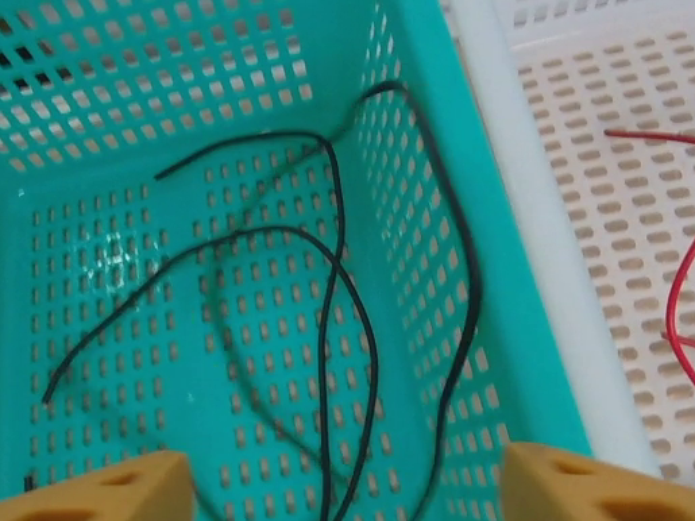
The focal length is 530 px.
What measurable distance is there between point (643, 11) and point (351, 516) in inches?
11.21

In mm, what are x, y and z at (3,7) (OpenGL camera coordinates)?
(-142, 104, -215)

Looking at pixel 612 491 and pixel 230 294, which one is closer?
pixel 612 491

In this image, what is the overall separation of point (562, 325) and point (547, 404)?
20mm

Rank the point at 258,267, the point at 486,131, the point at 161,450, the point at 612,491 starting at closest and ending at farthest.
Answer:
the point at 612,491, the point at 486,131, the point at 161,450, the point at 258,267

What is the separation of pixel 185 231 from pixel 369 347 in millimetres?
113

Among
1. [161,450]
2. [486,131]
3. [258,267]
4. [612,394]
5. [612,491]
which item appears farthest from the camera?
[258,267]

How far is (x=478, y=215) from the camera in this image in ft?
0.48

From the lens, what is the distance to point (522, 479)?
8.2 centimetres

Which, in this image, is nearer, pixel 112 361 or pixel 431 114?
pixel 431 114

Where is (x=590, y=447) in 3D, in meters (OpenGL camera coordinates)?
(0.056, -0.043, -0.121)

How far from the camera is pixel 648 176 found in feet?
0.81

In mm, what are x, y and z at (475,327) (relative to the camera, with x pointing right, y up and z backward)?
(36, -19, -149)

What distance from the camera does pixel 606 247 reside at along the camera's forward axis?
0.781ft

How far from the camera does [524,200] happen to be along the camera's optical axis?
14.5 cm

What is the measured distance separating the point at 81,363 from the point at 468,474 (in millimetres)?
186

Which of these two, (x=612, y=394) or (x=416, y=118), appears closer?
(x=612, y=394)

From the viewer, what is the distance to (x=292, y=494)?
0.716ft

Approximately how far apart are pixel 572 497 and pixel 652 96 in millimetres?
253

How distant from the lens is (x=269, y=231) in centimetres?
26.2

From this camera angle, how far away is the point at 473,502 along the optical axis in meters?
0.17

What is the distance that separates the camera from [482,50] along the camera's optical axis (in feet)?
0.54

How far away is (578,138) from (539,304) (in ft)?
0.51
